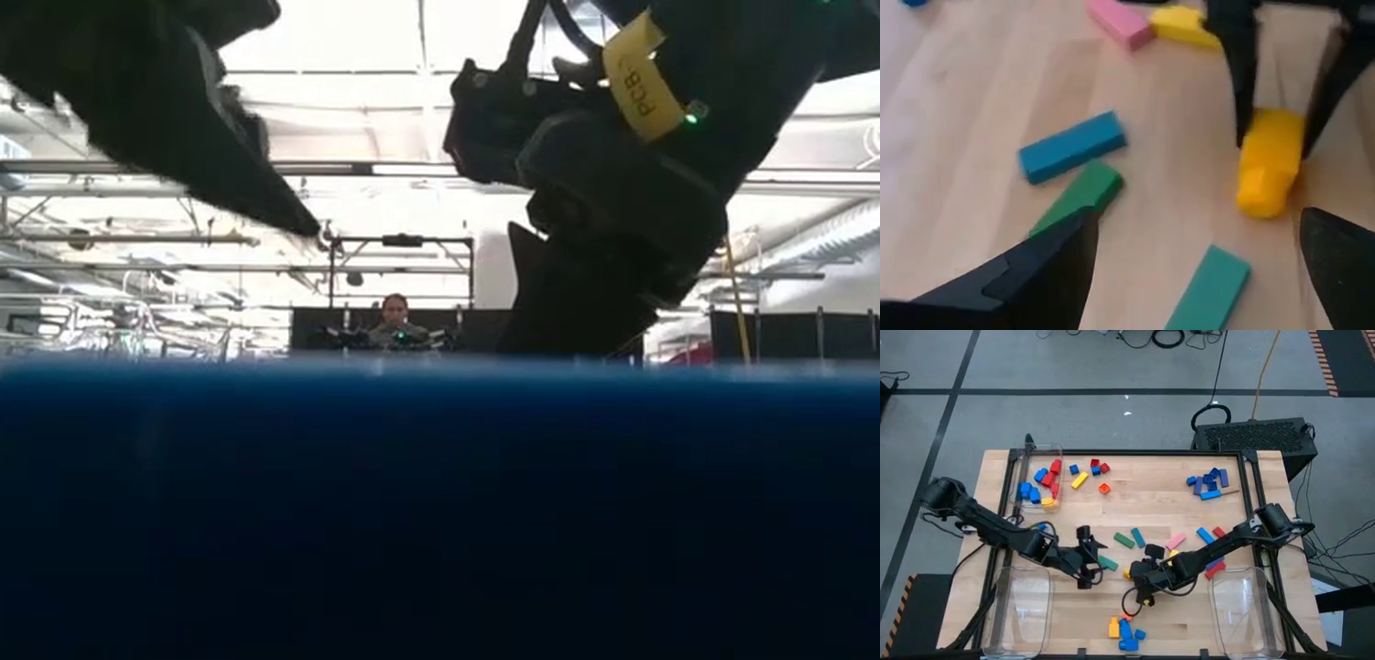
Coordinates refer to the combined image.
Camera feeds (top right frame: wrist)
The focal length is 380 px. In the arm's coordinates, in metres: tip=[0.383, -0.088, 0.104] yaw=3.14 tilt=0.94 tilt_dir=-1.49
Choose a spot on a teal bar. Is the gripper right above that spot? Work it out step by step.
Teal bar: at (1196, 308)
Where the gripper would land: (1208, 309)
Error right in the image: about -0.006 m
Error up in the image: about 0.001 m
Image right, in the arm's axes = (cos(yaw), sin(yaw)) = (cos(3.14), sin(3.14)) = (-1.000, 0.002)
Image up, in the arm's axes = (-sin(yaw), cos(yaw)) = (-0.002, -1.000)
Move = error right * image right + error up * image up = -0.006 * (-1.000, 0.002) + 0.001 * (-0.002, -1.000) = (0.006, -0.001) m
New position = tip + move = (0.383, -0.088) + (0.006, -0.001) = (0.389, -0.089) m
Distance to move = sqrt(0.006^2 + (-0.001)^2) = 0.006 m
Lined up (within 0.02 m)? 0.006 < 0.02, so yes
